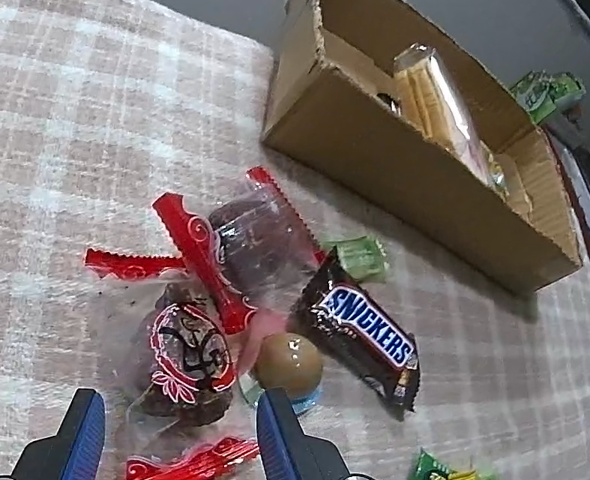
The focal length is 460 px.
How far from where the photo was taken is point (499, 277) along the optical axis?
322 millimetres

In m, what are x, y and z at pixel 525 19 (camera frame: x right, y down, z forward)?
(0.483, -0.435, 0.762)

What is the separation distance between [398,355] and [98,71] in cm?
20.1

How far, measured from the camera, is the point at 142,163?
0.196 metres

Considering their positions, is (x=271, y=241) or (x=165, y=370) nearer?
(x=165, y=370)

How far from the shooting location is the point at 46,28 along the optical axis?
20.1 cm

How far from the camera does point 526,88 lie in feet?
2.967

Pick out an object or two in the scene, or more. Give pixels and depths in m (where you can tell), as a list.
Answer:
- wrapped sandwich (429, 91): 0.285 m
- cardboard box (410, 174): 0.246 m
- brown ball candy (290, 361): 0.177 m
- clear red-ended snack packet (189, 365)

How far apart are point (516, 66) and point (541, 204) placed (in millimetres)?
678

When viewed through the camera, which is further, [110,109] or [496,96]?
[496,96]

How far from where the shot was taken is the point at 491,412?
264 millimetres

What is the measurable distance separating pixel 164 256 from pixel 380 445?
13.3 centimetres

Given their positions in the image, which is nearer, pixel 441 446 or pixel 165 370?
pixel 165 370

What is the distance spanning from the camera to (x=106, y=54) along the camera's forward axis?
214 millimetres

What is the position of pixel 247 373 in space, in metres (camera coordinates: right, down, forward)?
(-0.018, 0.053, 0.179)

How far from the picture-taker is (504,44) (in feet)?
2.697

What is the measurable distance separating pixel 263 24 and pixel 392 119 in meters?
0.609

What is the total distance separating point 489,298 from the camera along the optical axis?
318mm
